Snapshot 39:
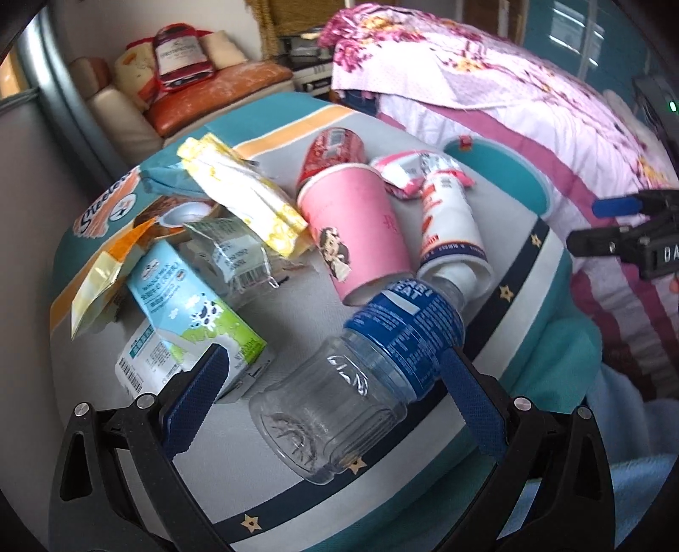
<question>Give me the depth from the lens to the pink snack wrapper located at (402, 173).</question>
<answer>224 millimeters</answer>
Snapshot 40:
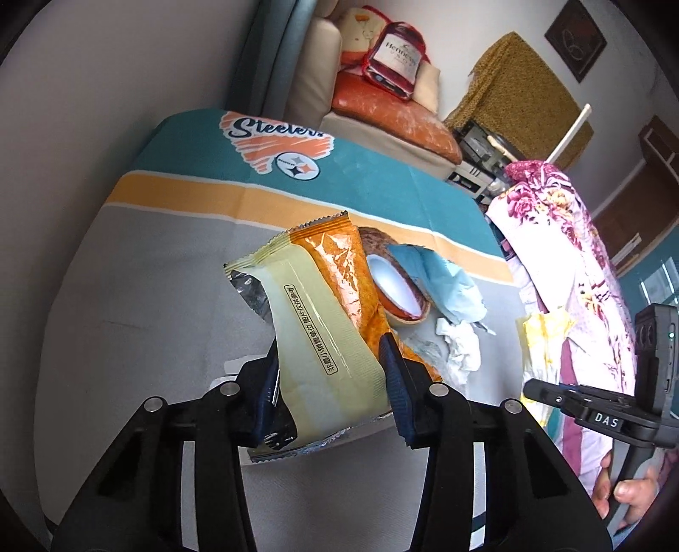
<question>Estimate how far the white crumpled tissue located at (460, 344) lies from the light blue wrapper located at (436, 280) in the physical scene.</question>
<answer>71 millimeters</answer>
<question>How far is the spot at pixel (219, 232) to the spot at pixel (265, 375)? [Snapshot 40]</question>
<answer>174 millimeters</answer>
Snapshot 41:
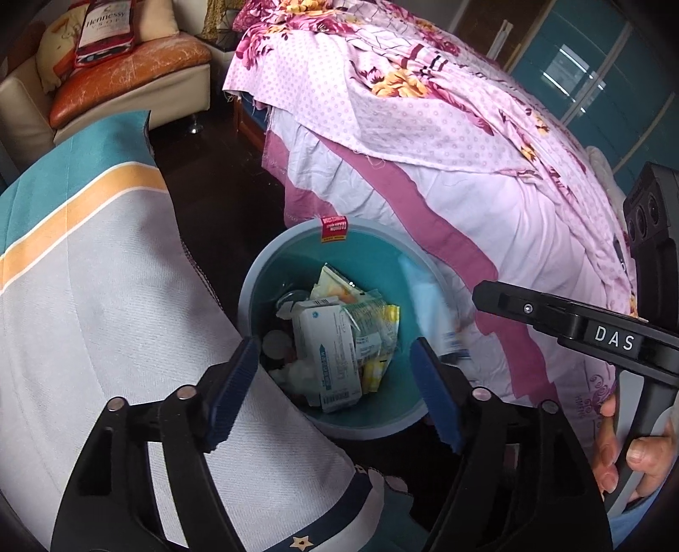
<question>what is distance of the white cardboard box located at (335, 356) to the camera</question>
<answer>316 millimeters</answer>
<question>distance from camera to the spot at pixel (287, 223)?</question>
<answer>573 millimeters</answer>
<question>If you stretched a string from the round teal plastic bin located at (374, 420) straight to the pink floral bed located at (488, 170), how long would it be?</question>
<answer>300 millimeters</answer>
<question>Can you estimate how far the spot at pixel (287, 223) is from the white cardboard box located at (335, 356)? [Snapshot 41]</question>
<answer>352 millimeters</answer>
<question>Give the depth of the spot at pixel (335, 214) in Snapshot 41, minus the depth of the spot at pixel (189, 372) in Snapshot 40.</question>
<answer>338 millimeters</answer>
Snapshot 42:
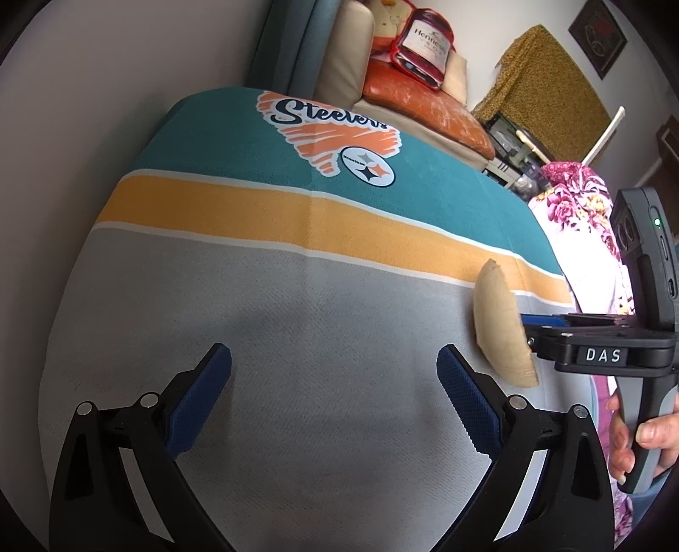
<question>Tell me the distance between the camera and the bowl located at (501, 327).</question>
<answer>147 millimeters</answer>
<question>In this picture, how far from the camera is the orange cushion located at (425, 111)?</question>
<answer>750 millimeters</answer>
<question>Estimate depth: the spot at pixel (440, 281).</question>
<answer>195 millimeters</answer>
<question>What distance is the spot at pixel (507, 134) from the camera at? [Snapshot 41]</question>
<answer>250 millimeters</answer>
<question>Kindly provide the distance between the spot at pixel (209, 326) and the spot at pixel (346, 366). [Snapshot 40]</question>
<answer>124 millimeters</answer>
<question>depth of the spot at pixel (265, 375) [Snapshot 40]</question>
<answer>86 millimeters</answer>
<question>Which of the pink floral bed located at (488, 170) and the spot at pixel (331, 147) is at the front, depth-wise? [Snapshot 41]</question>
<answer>the pink floral bed located at (488, 170)</answer>
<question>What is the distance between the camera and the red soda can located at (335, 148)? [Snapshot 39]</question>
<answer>221 millimeters</answer>
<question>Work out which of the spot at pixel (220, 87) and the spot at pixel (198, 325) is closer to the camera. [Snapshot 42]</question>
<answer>the spot at pixel (198, 325)</answer>
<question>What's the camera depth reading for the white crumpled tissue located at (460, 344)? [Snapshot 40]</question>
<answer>219 millimeters</answer>
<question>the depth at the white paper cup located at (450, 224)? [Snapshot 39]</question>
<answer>170 millimeters</answer>
